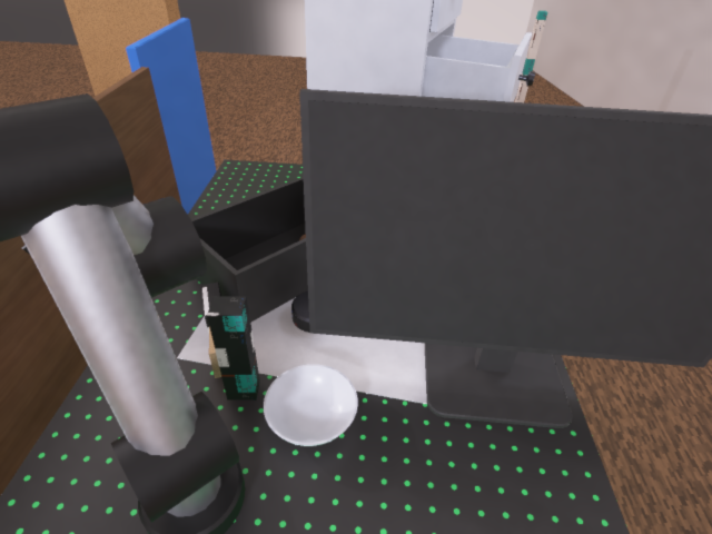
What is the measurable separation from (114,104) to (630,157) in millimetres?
1061

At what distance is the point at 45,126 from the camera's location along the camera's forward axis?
330mm

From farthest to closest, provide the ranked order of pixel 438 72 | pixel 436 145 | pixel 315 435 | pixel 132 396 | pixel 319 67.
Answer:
pixel 319 67
pixel 438 72
pixel 315 435
pixel 436 145
pixel 132 396

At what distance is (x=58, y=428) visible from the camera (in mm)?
643

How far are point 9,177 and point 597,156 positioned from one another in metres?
0.539

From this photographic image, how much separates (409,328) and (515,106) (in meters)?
0.347

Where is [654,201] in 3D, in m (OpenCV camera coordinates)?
(0.344, -0.075, 0.516)

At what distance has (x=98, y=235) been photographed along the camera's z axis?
1.220 feet

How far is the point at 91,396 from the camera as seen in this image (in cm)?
68.7

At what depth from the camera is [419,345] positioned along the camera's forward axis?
2.590ft

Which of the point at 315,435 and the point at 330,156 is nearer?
the point at 330,156

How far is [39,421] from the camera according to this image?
0.868 meters

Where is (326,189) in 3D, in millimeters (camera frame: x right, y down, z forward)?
(-36, -94, 542)

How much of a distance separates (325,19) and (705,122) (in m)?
0.625

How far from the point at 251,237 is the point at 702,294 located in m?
0.794

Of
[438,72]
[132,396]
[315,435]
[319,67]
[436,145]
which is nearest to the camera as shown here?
[132,396]

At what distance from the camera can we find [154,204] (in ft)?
1.511

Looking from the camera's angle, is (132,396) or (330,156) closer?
(132,396)

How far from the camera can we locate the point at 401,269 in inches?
23.99

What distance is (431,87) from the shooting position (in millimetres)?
837

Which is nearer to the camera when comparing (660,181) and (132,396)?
(132,396)

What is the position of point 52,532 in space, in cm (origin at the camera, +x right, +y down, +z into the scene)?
(-36.4, 31.9, 53.9)

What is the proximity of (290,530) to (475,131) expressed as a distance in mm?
517
